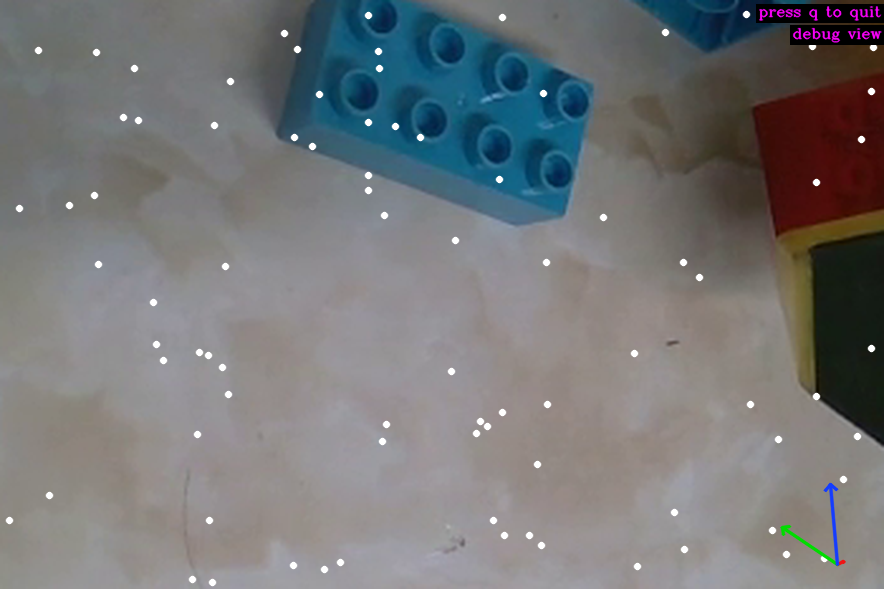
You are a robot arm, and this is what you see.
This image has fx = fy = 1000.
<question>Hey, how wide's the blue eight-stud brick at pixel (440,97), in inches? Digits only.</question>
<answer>1.4</answer>
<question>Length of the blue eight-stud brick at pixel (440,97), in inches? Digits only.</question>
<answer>2.6</answer>
